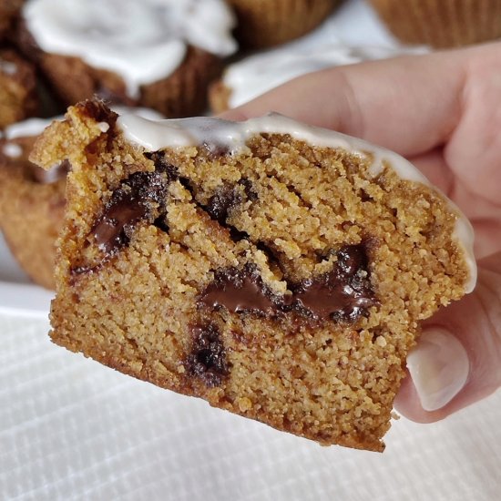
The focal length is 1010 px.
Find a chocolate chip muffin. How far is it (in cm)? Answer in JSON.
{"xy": [250, 265], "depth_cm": 15.3}
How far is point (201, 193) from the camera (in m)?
0.152
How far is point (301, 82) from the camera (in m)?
0.202
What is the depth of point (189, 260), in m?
0.153
